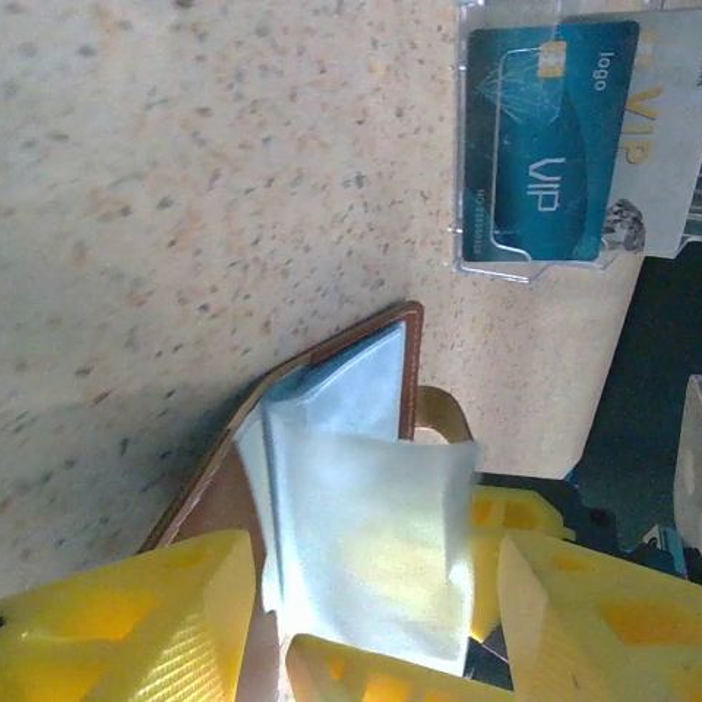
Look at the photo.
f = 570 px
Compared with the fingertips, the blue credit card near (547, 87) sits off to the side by 5.8cm to the right.
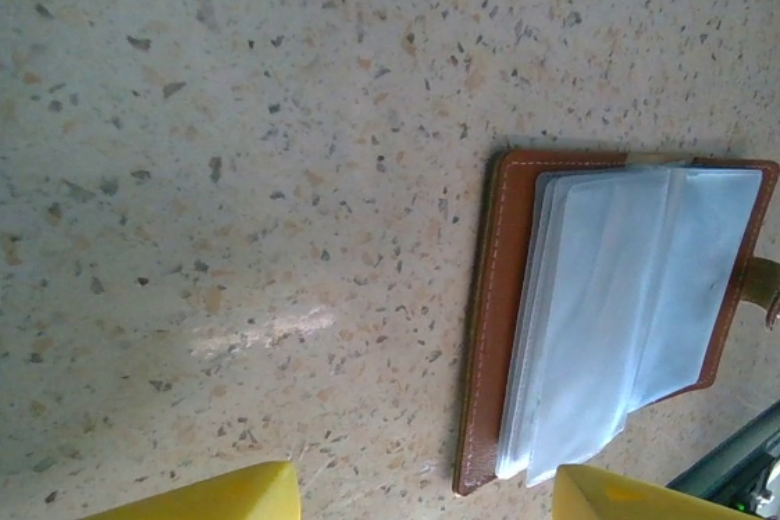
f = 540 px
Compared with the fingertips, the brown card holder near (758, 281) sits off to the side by 14.3cm to the right.
